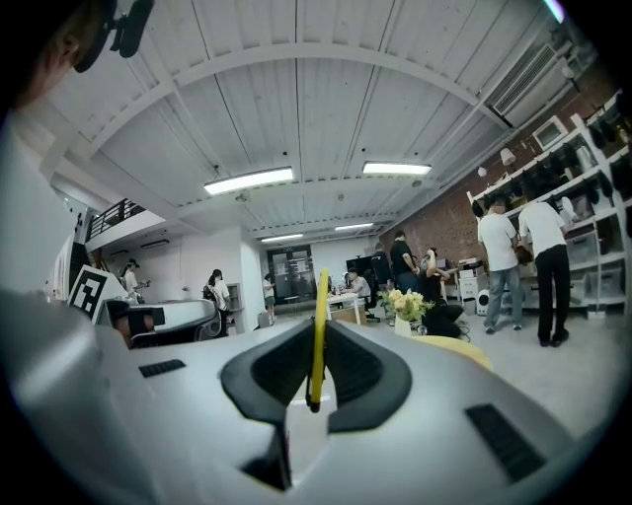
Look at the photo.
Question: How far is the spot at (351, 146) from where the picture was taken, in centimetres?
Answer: I'd estimate 191.1 cm.

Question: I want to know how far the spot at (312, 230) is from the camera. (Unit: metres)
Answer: Close to 4.754 m.

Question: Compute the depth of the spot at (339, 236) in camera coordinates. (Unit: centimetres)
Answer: It's about 526.7 cm away.

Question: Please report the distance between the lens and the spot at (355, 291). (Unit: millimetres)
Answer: About 2956 mm from the camera.

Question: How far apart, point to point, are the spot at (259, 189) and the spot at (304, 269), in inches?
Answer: Best guess: 127.4 in.

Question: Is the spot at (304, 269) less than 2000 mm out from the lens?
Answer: No

